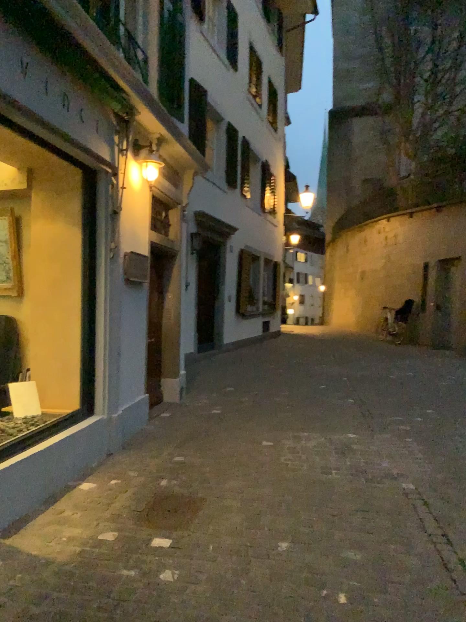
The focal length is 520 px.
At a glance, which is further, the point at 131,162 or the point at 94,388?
the point at 131,162

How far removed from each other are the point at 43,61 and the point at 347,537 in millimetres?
3379

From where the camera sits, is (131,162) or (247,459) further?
(131,162)

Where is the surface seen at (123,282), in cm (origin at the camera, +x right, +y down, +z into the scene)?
(-104, -21, 495)

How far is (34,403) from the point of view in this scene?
14.4ft

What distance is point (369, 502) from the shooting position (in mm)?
3508

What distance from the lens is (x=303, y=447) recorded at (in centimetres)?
472

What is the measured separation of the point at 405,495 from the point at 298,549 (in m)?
1.20

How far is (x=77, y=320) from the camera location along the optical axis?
4305 millimetres

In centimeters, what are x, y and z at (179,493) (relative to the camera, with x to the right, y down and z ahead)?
(-36, 130, 356)

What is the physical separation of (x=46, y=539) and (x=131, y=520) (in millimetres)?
498

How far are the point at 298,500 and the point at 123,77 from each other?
3.41 meters

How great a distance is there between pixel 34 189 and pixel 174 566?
3.19 m

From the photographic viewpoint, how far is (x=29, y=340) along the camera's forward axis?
4.70m

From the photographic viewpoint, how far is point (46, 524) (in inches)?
119

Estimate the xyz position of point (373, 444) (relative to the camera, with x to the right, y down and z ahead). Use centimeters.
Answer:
(133, 132, 485)

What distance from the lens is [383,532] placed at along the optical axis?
3.08 meters

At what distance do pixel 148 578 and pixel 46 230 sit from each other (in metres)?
2.99

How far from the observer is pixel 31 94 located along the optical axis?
306 centimetres

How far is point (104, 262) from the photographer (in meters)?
4.32
